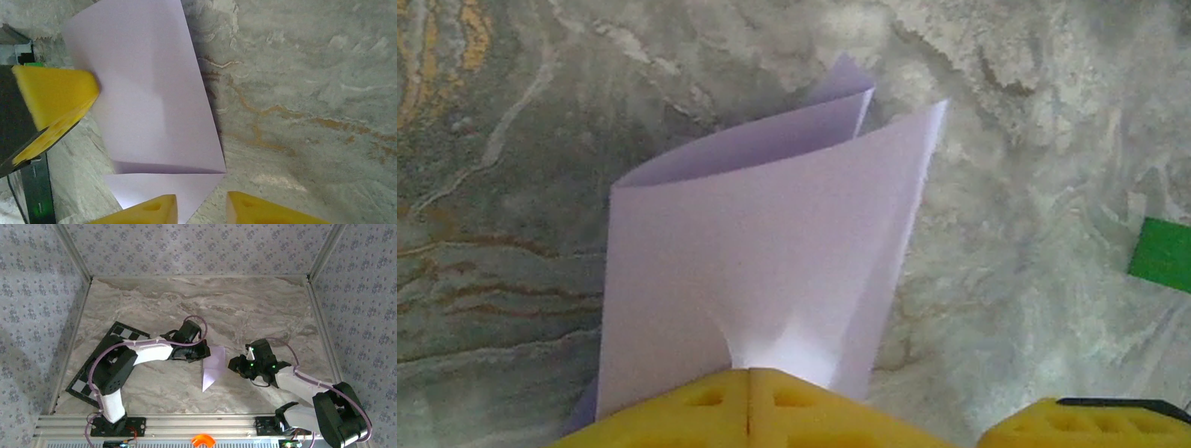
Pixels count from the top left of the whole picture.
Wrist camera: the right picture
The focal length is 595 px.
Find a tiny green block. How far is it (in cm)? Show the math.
Pixel: (1170, 252)
Endpoints: (1167, 286), (1182, 225)
Size in pixels = sqrt((1182 - 1167)**2 + (286 - 225)**2) = 63 px
Real size ~ 3.1 cm
Distance = focal length * real size / size in pixels = 595 * 3.1 / 63 = 29.3 cm
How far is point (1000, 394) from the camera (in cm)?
23.2
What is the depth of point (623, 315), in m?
0.07
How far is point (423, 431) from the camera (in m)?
0.09
